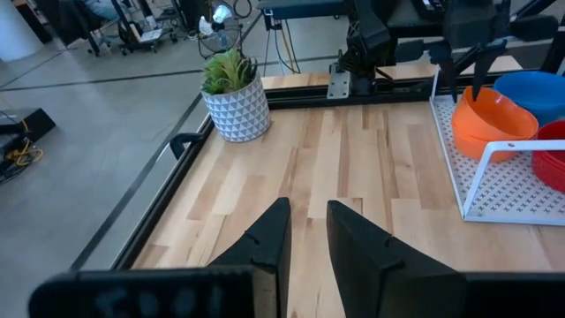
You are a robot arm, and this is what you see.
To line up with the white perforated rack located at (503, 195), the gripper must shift right.
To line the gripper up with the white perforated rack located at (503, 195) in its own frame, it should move 31 centimetres to the right and 14 centimetres down.
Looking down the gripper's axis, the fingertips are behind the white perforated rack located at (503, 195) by 28 centimetres.
